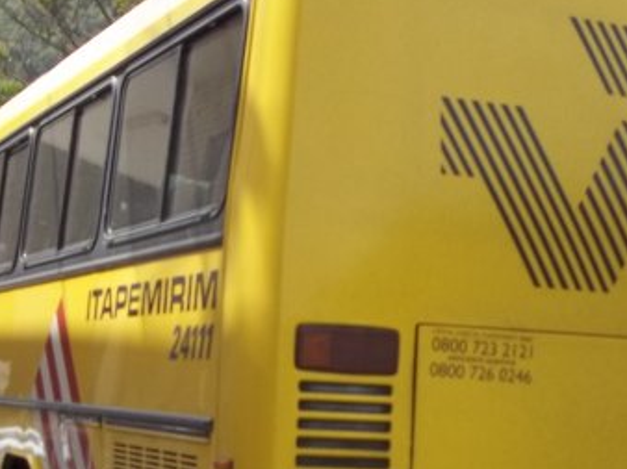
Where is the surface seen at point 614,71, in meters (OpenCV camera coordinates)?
(1.07, -0.58, 5.33)

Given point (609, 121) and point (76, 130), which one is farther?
point (76, 130)

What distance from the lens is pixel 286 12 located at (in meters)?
4.93

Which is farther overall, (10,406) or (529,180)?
(10,406)

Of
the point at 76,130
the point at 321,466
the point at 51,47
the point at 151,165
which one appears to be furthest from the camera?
the point at 51,47

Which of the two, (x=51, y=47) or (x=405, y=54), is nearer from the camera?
(x=405, y=54)

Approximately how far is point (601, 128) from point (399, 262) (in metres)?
0.97

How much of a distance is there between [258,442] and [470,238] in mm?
1003

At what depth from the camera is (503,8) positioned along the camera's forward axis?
204 inches

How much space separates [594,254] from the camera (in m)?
5.20

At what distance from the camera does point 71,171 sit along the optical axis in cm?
725

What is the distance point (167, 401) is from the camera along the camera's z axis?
5.46 meters

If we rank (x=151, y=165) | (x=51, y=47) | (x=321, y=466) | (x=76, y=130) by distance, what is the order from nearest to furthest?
(x=321, y=466)
(x=151, y=165)
(x=76, y=130)
(x=51, y=47)

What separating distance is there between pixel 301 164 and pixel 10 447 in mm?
3555

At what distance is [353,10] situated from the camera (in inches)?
195

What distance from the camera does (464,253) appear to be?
4992mm

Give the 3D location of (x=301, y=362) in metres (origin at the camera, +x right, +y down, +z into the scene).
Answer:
(-0.04, 0.40, 4.69)

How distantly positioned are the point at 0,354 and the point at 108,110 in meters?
1.99

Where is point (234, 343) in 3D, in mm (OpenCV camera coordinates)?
(-257, 357, 4880)

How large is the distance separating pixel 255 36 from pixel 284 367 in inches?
45.6

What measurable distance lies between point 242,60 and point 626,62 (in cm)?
138

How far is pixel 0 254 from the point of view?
8491 mm

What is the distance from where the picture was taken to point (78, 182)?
707 centimetres
